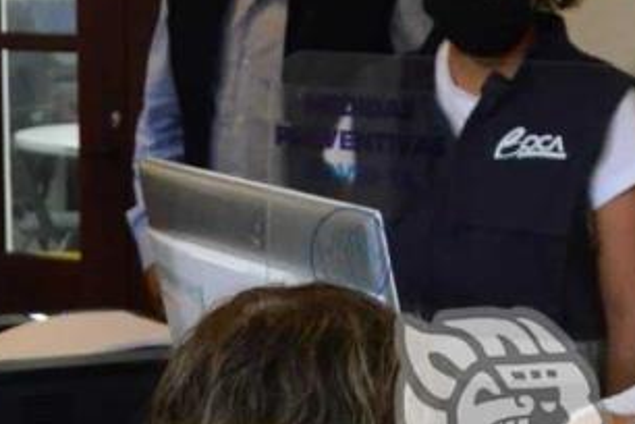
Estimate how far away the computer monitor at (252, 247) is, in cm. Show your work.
Endpoints: (141, 249), (389, 249)
True size ≈ 23.0 cm
Size in pixels = 389 - 141 = 248 px
Focal length ≈ 1970 px
Distance = focal length × true size / size in pixels = 1970 × 23.0 / 248 = 182.7 cm
